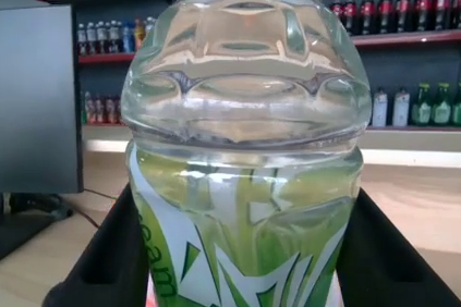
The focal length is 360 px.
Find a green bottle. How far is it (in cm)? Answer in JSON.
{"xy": [441, 105], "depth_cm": 163.8}
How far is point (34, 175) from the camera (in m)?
0.570
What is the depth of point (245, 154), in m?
0.079
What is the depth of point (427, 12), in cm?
156.8
